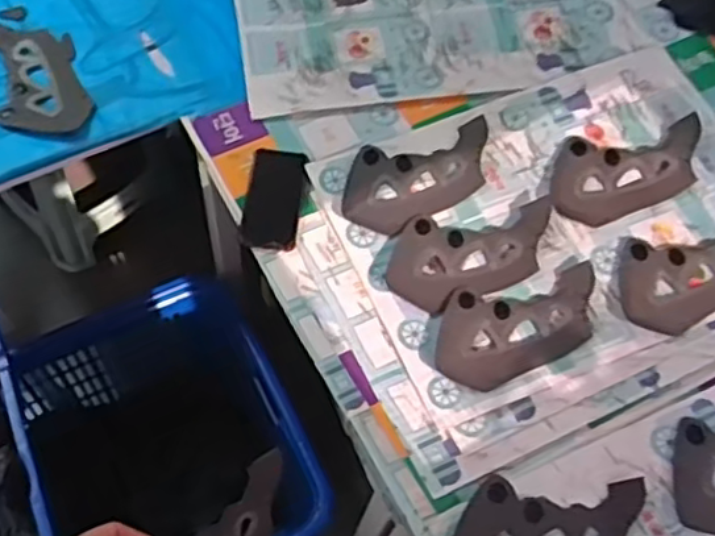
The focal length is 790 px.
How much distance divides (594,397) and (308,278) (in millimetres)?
366

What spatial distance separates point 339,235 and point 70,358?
2.780 feet

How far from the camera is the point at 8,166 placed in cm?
103.7

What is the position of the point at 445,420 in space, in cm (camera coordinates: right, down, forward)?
(9.8, 18.0, 92.3)

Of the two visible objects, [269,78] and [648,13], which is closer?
[269,78]

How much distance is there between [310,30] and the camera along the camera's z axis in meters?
1.21

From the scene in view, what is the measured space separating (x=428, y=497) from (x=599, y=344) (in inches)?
11.32

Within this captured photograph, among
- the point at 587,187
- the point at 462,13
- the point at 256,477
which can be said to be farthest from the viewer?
the point at 462,13

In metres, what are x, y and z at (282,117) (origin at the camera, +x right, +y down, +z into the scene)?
(-0.110, -0.200, 1.126)

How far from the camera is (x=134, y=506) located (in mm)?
1651

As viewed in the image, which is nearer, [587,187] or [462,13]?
[587,187]

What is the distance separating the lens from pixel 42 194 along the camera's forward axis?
5.493ft

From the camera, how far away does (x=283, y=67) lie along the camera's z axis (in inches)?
45.63

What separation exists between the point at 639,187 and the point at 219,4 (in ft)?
2.12

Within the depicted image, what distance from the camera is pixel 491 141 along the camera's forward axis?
3.698ft

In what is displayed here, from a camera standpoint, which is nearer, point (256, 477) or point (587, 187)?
point (256, 477)

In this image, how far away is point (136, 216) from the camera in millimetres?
1815

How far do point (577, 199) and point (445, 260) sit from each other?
20.1 cm

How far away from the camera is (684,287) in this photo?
1040 millimetres

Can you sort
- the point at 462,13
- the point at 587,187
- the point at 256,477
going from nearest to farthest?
1. the point at 256,477
2. the point at 587,187
3. the point at 462,13

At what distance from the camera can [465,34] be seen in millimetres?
1228

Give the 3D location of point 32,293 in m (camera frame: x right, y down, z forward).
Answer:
(-0.816, 0.064, 1.909)

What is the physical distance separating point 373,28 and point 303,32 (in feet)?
0.33
